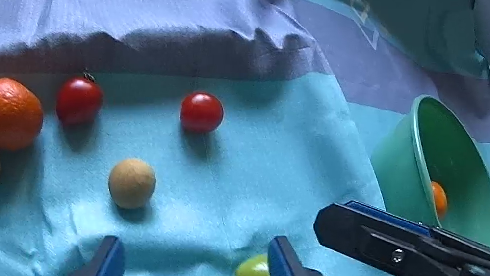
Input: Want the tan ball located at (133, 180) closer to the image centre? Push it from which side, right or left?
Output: left
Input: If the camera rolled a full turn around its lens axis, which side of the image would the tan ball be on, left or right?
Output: left
